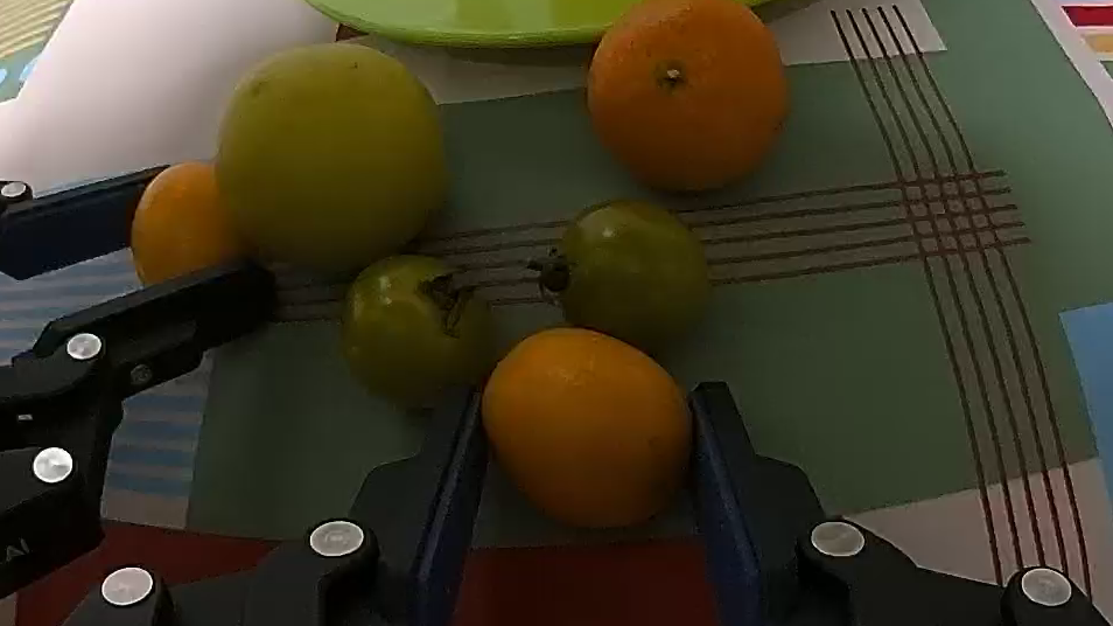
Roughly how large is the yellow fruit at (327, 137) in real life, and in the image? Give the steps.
Physical span ≈ 4.6 cm
Opposite edges: (318, 45), (341, 270)
Span in the image = √((341 − 318)² + (270 − 45)²) = 226 px
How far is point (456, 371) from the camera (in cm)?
12.4
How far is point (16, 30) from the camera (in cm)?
27.7
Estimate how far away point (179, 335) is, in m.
0.12
